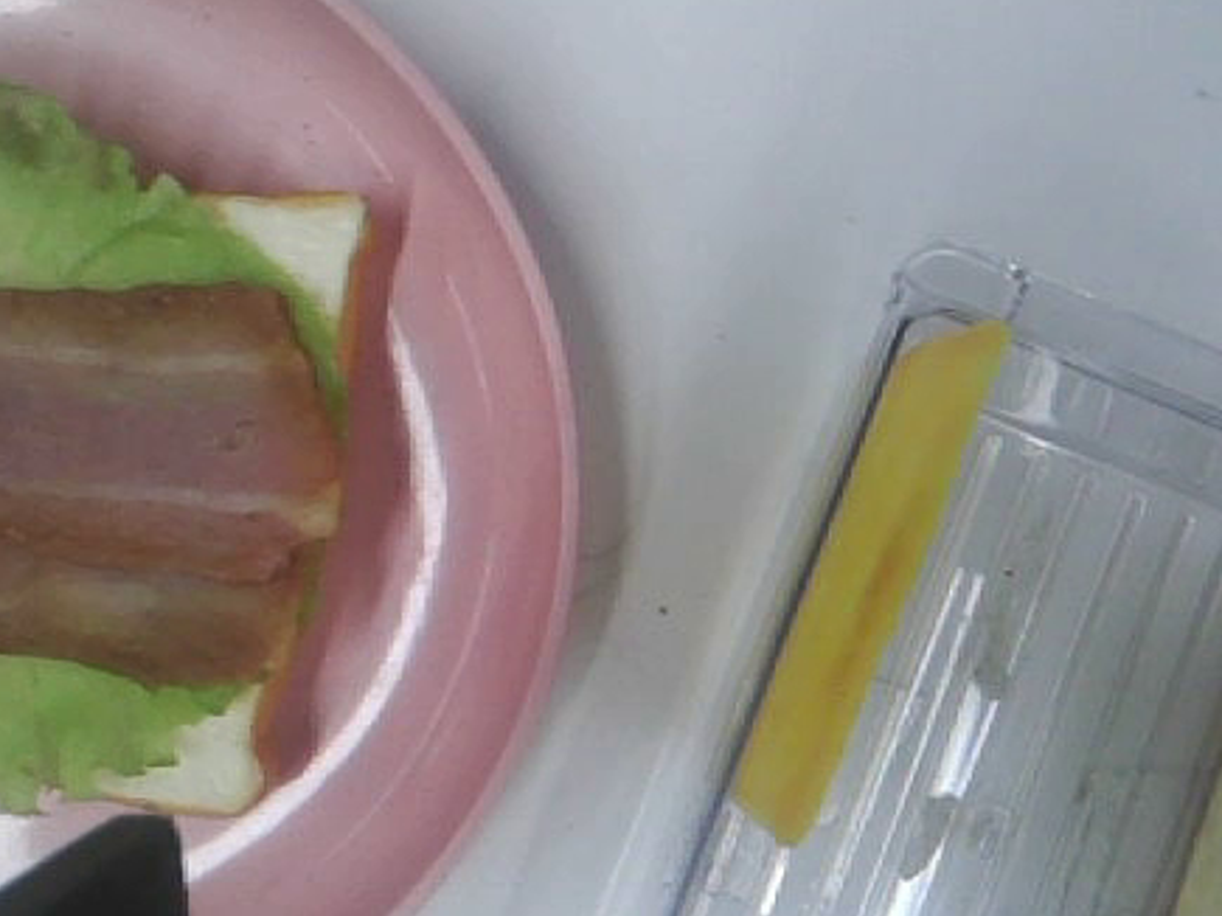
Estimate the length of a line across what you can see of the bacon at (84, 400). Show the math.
True span ≈ 4.4 cm
Edges: (78, 562), (89, 293)
Apparent span = √((89 - 78)² + (562 - 293)²) = 269 px
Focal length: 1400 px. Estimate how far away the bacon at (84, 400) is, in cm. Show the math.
Depth = focal length × true span / apparent span = 1400 × 4.4 / 269 = 22.9 cm
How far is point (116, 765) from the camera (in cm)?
23.3
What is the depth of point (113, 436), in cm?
23.0
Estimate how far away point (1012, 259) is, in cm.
28.5
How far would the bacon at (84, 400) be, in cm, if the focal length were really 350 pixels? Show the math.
Depth = focal length × true span / apparent span = 350 × 4.4 / 269 = 5.7 cm
